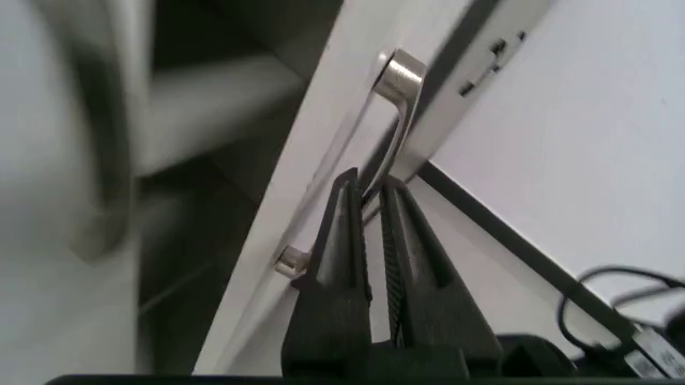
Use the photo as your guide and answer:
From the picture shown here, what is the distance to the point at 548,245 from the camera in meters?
0.889
